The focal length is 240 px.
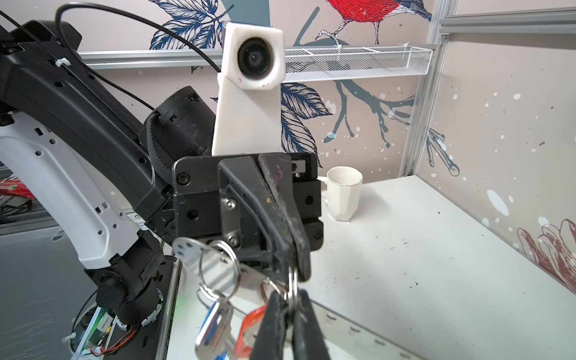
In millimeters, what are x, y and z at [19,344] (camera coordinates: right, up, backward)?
(-426, -242, -393)

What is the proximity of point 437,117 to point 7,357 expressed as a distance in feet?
3.372

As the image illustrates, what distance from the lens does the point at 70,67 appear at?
22.8cm

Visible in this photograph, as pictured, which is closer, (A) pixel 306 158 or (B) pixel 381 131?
(A) pixel 306 158

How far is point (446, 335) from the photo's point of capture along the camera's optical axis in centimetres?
38.8

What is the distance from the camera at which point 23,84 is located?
0.205 m

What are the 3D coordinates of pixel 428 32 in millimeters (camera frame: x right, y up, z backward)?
(392, 385, -635)

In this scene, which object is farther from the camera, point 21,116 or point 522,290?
point 522,290

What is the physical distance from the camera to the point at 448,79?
64.8cm

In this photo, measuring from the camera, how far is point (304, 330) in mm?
73

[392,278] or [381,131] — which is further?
[381,131]

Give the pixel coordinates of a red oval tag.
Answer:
[252,323]

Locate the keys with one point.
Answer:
(217, 337)

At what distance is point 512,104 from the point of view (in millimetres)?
516

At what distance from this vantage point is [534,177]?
19.71 inches

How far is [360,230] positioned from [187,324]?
398mm

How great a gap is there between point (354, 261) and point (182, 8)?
0.623m

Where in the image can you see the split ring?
[293,287]

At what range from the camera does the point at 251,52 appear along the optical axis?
130 millimetres

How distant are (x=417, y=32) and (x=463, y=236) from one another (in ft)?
1.680
